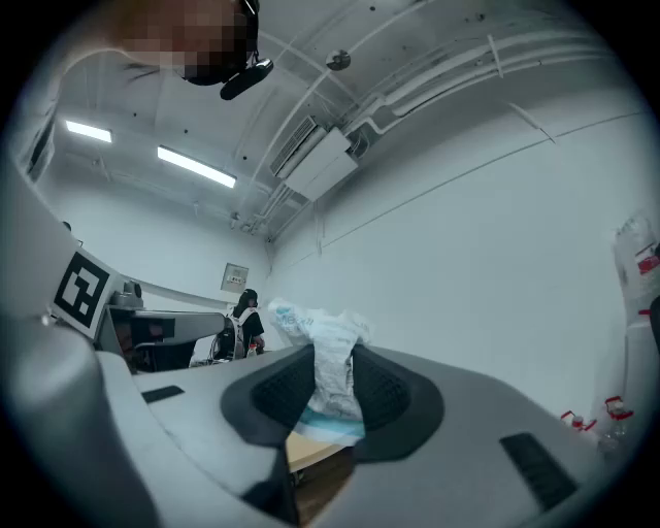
The surface at (208, 262) lies at roughly 2.54 meters from the camera.
The surface at (244, 145) lies at roughly 1.81 meters from the camera.
The z-distance from the camera to the surface at (231, 205) is 2.62 meters.
